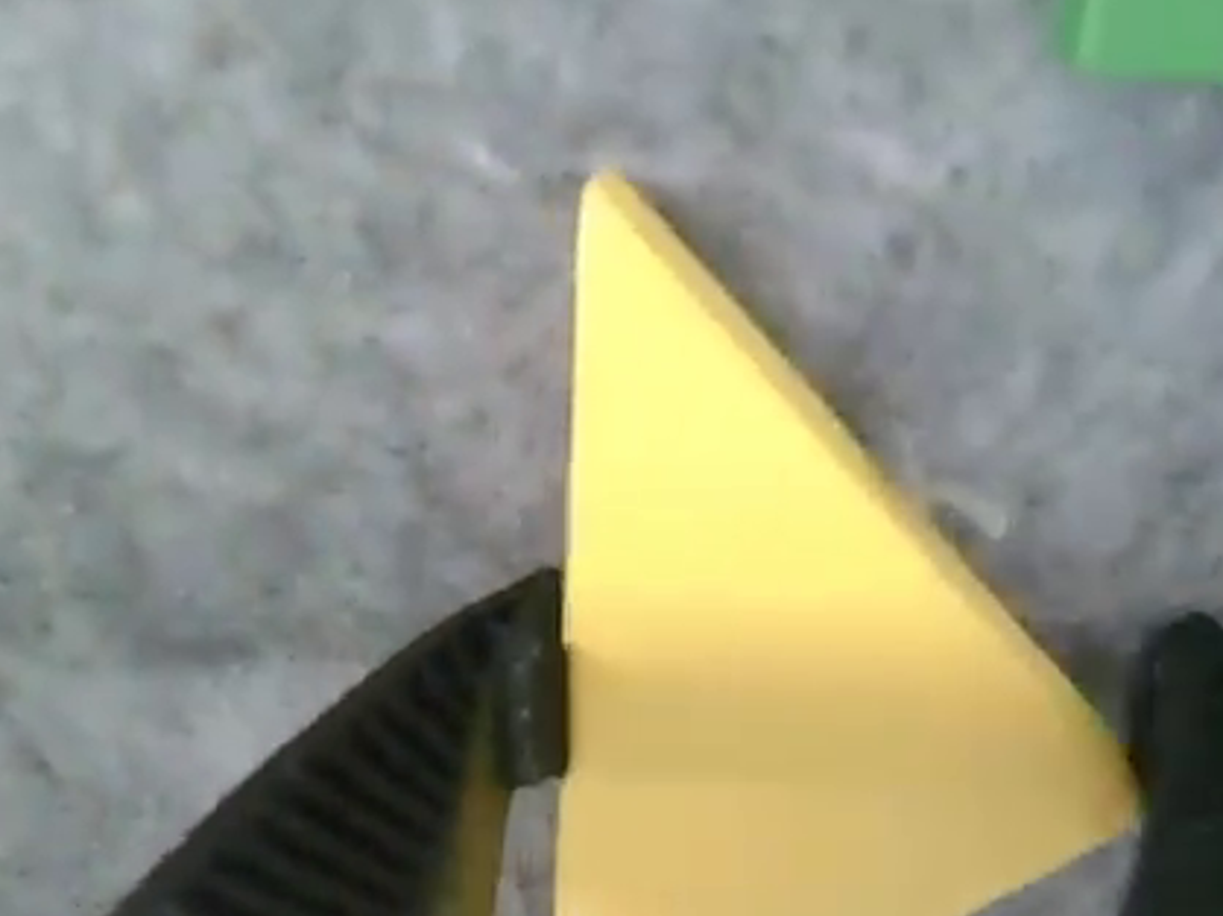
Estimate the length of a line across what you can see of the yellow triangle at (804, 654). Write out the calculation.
Real size ≈ 3.9 cm
Opposite edges: (572, 646), (1049, 663)
Size in the image = √((1049 - 572)² + (663 - 646)²) = 477 px
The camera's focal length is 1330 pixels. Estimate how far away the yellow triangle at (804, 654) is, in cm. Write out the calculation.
Distance = focal length × real size / size in the image = 1330 × 3.9 / 477 = 10.9 cm
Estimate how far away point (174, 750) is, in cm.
12.3
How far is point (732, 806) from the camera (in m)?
0.114
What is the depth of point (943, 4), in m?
0.093
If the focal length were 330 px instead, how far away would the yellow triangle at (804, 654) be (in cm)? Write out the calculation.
Distance = focal length × real size / size in the image = 330 × 3.9 / 477 = 2.7 cm
